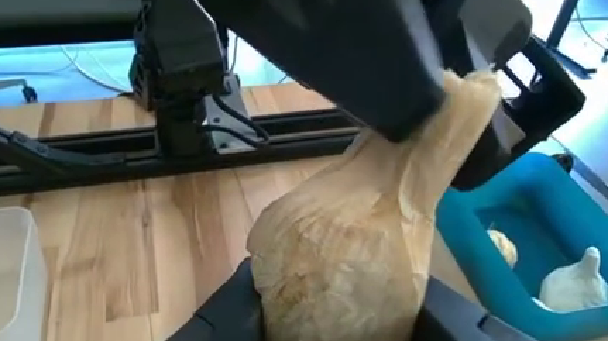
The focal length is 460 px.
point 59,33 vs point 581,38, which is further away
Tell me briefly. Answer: It would be point 581,38.
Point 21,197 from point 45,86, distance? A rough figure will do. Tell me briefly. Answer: About 81 inches apart.
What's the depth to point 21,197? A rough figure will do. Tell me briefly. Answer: Depth: 18 inches.
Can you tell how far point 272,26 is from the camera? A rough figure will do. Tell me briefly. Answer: I'd estimate 4 inches.
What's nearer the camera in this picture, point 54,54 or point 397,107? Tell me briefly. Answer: Point 397,107 is the nearer one.
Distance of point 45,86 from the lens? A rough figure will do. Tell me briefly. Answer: I'd estimate 88 inches.
